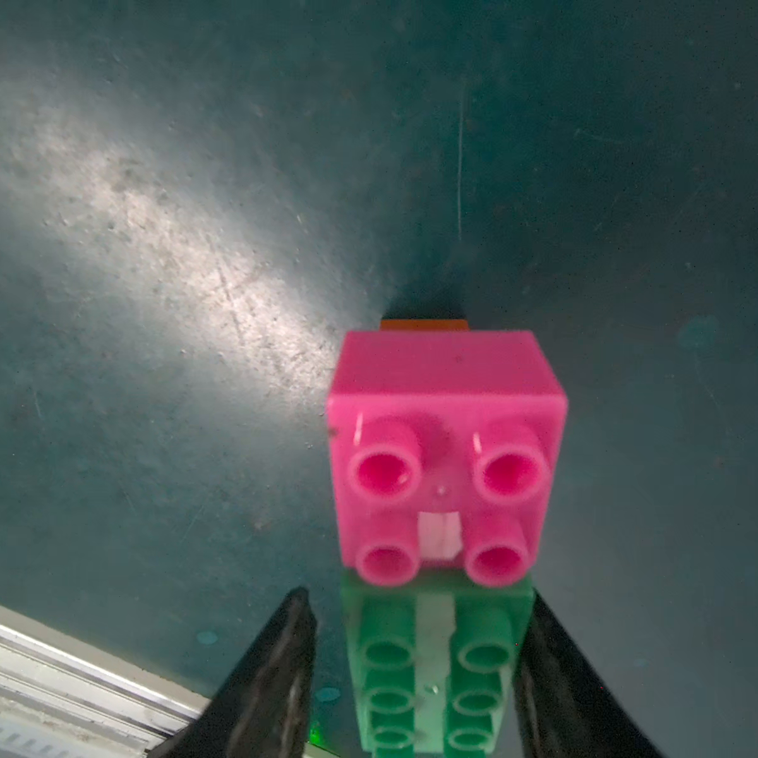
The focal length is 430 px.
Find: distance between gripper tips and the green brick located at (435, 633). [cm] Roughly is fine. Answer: about 2 cm
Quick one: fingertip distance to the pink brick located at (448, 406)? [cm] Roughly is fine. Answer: about 6 cm
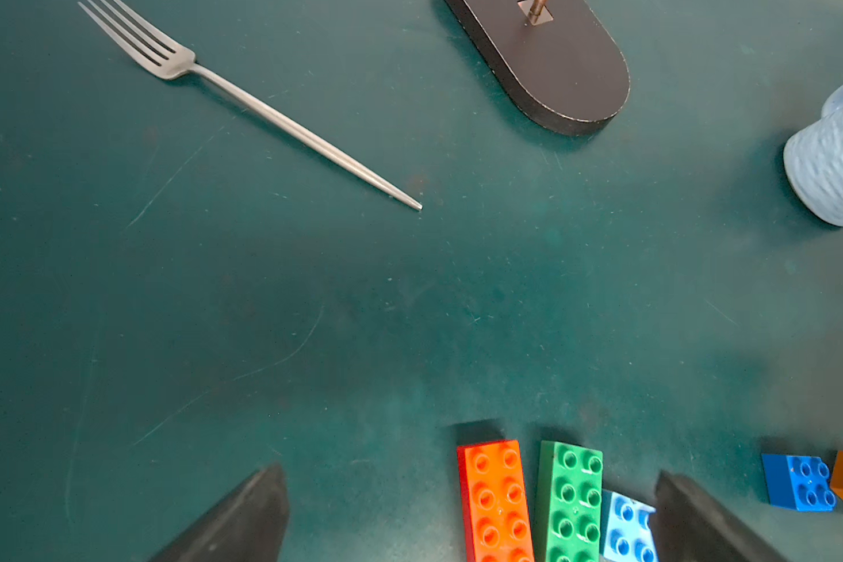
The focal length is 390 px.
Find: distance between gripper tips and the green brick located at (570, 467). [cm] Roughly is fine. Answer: about 14 cm
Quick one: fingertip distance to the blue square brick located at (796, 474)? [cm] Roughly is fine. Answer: about 28 cm
